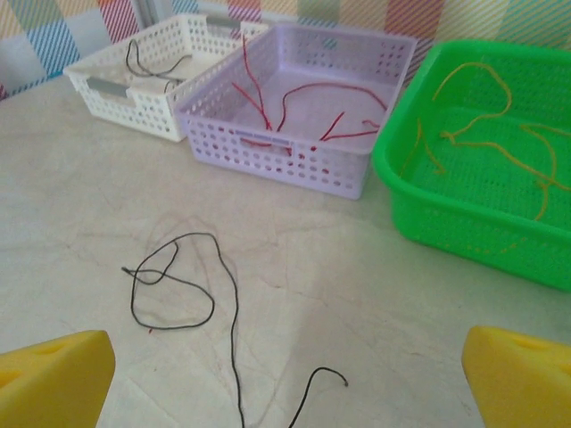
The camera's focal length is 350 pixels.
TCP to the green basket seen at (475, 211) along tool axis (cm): 18.4
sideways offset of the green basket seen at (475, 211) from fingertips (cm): right: 15.3
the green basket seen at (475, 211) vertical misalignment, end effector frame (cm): down: 4.8
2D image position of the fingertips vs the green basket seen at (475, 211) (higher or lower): lower
